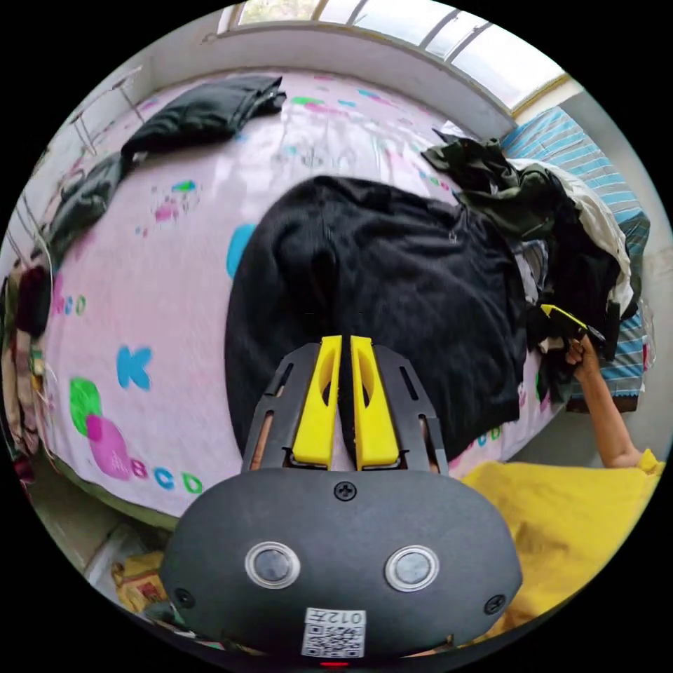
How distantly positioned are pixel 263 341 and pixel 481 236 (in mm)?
665

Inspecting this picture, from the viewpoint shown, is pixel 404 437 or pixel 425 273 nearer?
pixel 404 437

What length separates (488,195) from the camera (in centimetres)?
43.8

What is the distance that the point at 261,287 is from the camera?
0.924 feet

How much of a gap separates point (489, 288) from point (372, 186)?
0.413m

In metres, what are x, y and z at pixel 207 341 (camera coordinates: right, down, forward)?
(-0.198, -0.003, 0.260)

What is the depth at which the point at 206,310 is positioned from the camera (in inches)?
10.35

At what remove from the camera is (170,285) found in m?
0.246

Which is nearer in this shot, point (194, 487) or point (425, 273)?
point (194, 487)

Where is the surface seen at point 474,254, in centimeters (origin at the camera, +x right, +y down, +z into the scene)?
(38.2, -25.2, 44.6)

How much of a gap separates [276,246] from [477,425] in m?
0.566

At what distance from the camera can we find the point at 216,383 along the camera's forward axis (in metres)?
0.257

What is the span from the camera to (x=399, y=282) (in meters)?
0.349

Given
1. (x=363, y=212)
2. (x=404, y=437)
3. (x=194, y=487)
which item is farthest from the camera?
(x=363, y=212)

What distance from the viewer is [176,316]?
0.810ft

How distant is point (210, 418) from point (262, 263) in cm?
25.2

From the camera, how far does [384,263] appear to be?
13.42 inches

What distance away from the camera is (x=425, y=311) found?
0.357 metres

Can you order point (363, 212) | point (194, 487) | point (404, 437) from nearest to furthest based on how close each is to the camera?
point (404, 437), point (194, 487), point (363, 212)

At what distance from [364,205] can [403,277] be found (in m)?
0.179

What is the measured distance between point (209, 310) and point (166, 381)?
0.132 m

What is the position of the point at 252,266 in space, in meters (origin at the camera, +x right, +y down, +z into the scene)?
(-0.136, -0.121, 0.281)

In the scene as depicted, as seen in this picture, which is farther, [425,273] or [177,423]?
[425,273]
